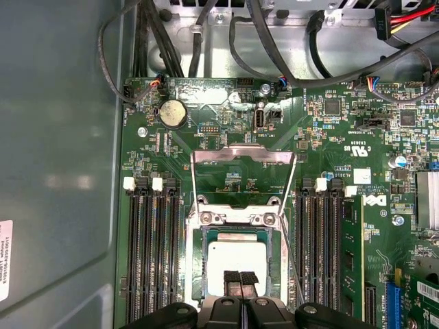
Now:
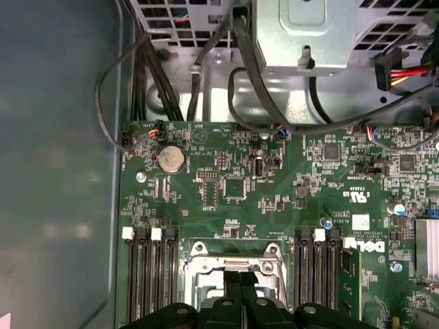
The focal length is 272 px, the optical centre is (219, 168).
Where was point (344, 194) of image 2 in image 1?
[345, 148]
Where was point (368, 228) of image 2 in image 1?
[369, 182]
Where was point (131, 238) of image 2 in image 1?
[132, 189]
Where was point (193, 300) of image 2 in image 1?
[194, 253]
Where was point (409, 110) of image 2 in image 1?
[409, 70]
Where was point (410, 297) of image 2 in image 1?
[412, 250]
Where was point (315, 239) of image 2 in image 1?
[317, 189]
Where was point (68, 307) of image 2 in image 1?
[69, 241]
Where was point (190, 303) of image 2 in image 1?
[191, 257]
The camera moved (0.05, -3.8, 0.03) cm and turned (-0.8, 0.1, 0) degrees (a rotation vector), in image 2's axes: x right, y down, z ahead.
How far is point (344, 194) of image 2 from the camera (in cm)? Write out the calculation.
Match in image 1: (345, 148)
Lens distortion: small
With the camera's turn undone = (345, 148) rotated by (0.8, -0.1, 0) degrees = (345, 144)
Parallax in y = 144 − 194 = -50 px
Pixels from centre = 144 − 168 = -24 px
Depth = (focal length × move down − pixels from centre × move ahead) ÷ parallax = (272 × (-3.8) − (-24) × 0.03) ÷ (-50) = (-1033.6 − (-0.72)) ÷ (-50) = -1032.88 ÷ (-50) = 20.7 cm
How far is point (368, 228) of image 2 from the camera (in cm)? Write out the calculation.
Match in image 1: (369, 182)
Lens distortion: small
With the camera's turn undone = (369, 182) rotated by (0.8, -0.1, 0) degrees = (368, 178)
Parallax in y = 178 − 228 = -50 px
Pixels from centre = 178 − 168 = 10 px
Depth = (focal length × move down − pixels from centre × move ahead) ÷ parallax = (272 × (-3.8) − 10 × 0.03) ÷ (-50) = (-1033.6 − 0.3) ÷ (-50) = -1033.9 ÷ (-50) = 20.7 cm
